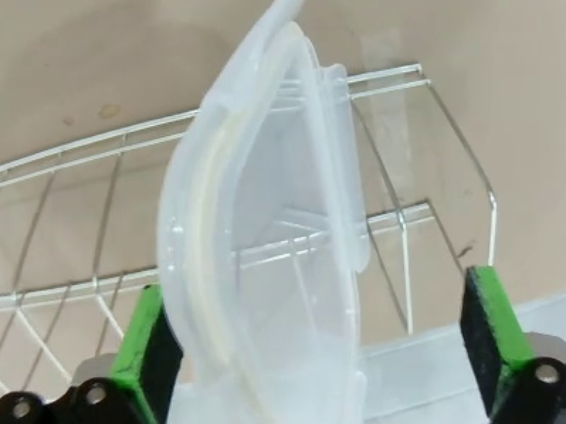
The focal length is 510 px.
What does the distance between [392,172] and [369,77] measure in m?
0.058

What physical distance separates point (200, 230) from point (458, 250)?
0.251 metres

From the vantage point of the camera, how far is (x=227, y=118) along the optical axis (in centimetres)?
10.7

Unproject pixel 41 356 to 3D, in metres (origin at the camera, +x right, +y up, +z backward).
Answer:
(-0.181, -0.109, -0.349)

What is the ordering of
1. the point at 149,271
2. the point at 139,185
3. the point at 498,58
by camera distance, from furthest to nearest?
the point at 149,271
the point at 139,185
the point at 498,58

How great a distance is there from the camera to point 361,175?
0.274 meters

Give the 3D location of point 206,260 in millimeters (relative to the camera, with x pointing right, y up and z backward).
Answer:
(-15, -10, -101)

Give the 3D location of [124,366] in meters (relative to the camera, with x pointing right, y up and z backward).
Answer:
(-0.035, -0.034, -0.106)

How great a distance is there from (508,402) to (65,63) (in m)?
0.227

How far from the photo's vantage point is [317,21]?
0.733ft

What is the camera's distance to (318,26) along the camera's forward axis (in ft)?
0.737

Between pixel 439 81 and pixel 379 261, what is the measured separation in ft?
0.389

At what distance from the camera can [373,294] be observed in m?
0.330

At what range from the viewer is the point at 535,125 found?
26.3 cm

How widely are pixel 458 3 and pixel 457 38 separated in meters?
0.018

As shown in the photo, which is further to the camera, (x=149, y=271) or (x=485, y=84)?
(x=149, y=271)

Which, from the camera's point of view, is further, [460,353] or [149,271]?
[460,353]

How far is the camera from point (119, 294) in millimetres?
313

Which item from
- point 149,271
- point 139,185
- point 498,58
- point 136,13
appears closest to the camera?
point 136,13

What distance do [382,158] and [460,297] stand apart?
13.4 cm

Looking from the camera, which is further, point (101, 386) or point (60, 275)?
point (60, 275)

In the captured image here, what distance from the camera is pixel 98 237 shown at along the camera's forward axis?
11.21 inches

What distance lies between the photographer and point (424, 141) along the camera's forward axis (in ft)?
0.869
